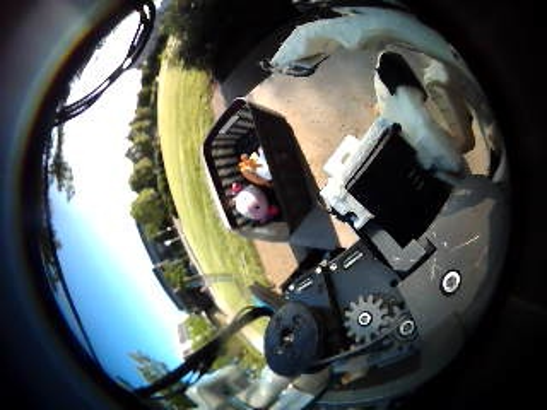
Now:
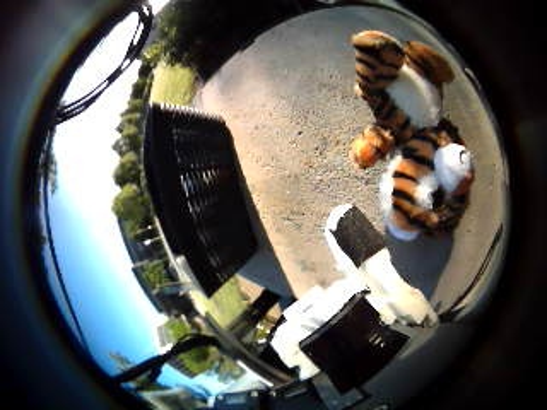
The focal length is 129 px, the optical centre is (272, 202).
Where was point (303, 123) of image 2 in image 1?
[343, 120]
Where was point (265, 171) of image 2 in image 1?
[321, 149]
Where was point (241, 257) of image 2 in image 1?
[304, 210]
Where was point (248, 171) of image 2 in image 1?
[306, 150]
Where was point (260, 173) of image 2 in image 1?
[317, 151]
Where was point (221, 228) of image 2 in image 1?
[293, 187]
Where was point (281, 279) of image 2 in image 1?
[328, 231]
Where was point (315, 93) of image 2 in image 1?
[349, 103]
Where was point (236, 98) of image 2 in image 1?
[292, 101]
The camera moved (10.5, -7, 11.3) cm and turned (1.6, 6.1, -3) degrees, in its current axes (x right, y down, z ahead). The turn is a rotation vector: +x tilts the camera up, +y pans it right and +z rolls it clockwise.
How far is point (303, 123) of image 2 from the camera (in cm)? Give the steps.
In image 1: (343, 120)
Lens distortion: too large to triangulate
Depth ~ 14.8 cm
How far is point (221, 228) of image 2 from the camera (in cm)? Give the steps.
In image 1: (293, 187)
Lens distortion: small
With the camera's turn undone = (293, 187) rotated by (-1.6, -6.1, 3) degrees = (280, 192)
Shift in x = 280 - 221 = 59 px
Pixels from centre = 280 - 272 = 8 px
Depth = (focal length * move right - pixels from centre * move ahead) / shift = (129 * 10.5 - 8 * 11.3) / 59 = (1354.5 - 90.4) / 59 = 1264.1 / 59 = 21.4 cm
